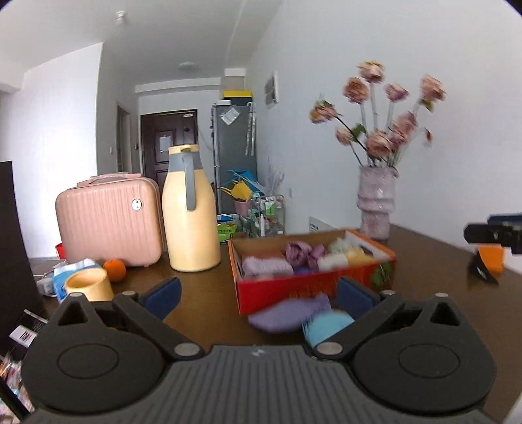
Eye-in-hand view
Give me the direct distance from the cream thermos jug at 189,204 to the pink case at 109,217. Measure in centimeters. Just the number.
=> 22.5
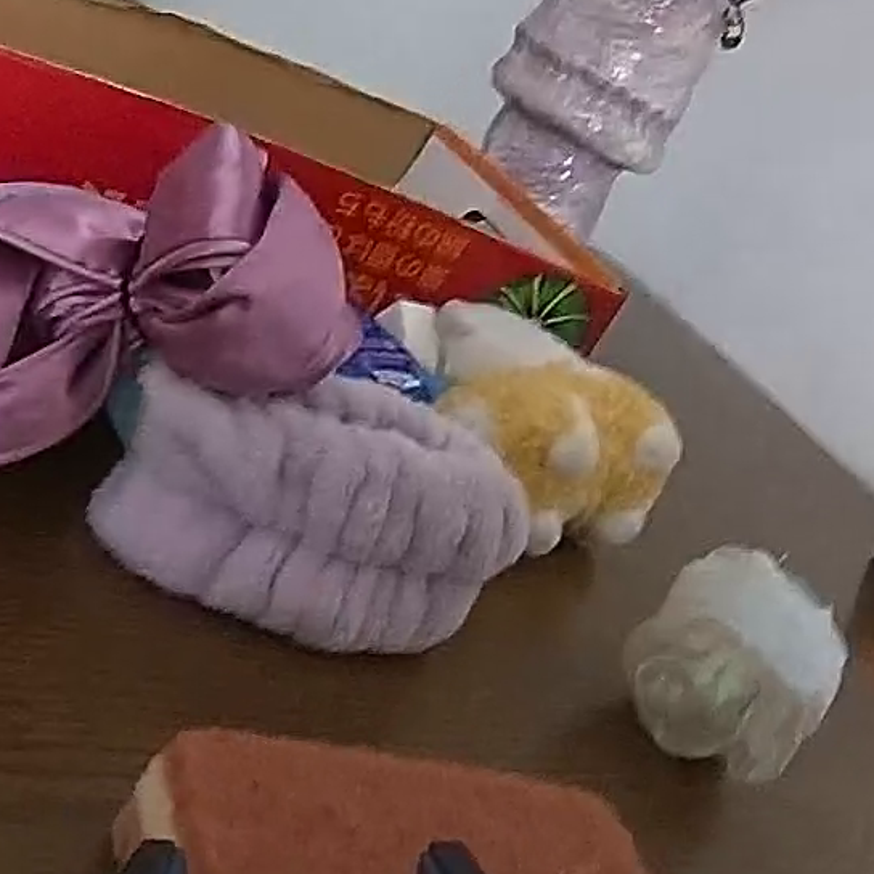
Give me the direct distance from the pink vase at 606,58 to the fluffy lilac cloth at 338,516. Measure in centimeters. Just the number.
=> 61.3
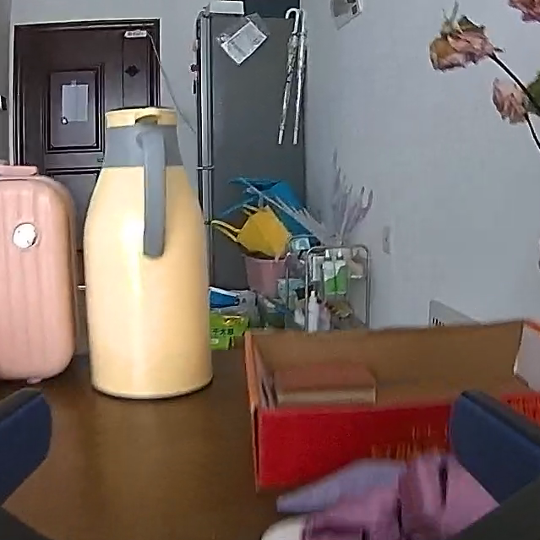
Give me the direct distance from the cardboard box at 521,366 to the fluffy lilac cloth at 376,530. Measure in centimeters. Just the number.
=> 42.6
